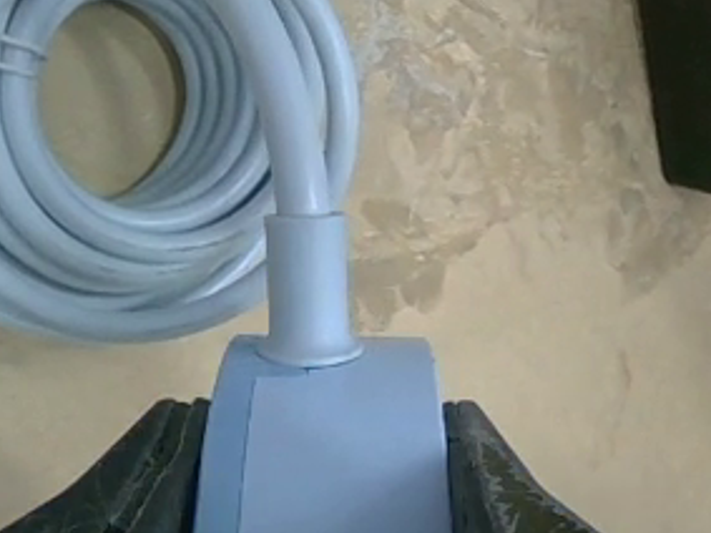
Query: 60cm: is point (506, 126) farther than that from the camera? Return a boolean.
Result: False
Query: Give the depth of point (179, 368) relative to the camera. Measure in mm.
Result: Around 313mm.
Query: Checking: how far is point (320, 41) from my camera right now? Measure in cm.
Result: I'd say 22.4cm.
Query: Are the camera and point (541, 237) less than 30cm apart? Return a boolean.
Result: False
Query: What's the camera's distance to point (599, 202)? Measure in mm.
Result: The camera is 410mm from point (599, 202).
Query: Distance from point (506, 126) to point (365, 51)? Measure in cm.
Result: That's roughly 6.7cm.
